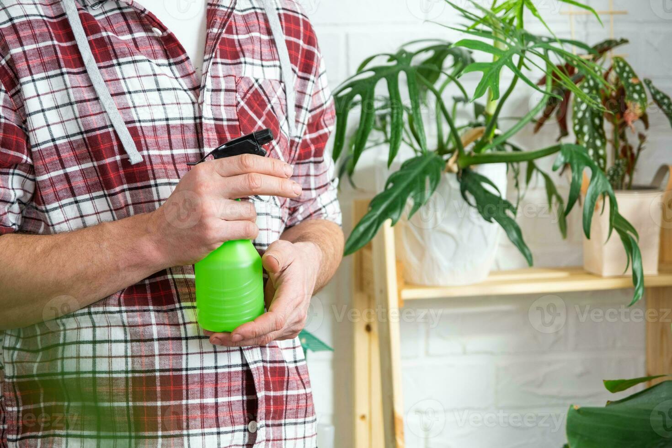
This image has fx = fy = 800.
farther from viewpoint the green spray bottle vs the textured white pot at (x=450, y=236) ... The textured white pot.
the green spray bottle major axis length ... 0.192 m.
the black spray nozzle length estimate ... 0.088 m.
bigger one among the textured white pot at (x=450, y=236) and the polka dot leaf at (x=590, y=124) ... The textured white pot.
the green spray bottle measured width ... 0.065 m.
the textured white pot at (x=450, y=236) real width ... 0.149 m.
